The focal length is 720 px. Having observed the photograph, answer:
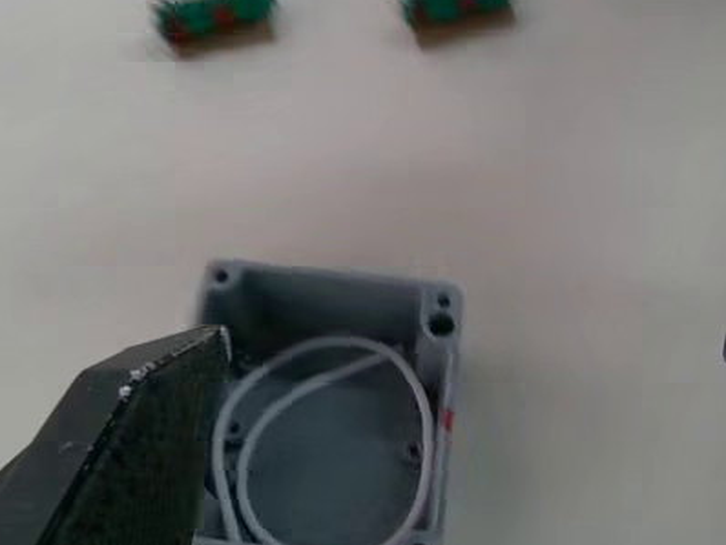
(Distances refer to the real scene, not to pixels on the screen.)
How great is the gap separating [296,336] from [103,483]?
0.162 m

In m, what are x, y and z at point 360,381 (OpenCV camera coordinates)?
(-0.001, 0.034, 0.223)

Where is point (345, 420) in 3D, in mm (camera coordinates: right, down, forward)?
(-5, 45, 217)

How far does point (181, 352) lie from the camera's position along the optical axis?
8.4 cm

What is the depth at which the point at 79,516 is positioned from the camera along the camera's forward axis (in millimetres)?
61

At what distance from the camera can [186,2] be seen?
0.302m

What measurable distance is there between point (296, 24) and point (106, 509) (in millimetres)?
286

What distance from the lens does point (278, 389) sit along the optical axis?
22.4 centimetres

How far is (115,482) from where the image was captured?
0.067 m

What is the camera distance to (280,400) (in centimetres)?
21.9

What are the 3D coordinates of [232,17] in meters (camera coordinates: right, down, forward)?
(-0.055, -0.107, 0.308)

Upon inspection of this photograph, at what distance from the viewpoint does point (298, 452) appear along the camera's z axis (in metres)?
0.213

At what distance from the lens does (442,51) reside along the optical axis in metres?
0.309

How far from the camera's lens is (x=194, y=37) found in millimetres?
315

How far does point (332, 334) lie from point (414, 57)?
0.143 meters

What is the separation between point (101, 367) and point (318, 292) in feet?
0.433

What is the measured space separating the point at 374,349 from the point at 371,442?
28 mm
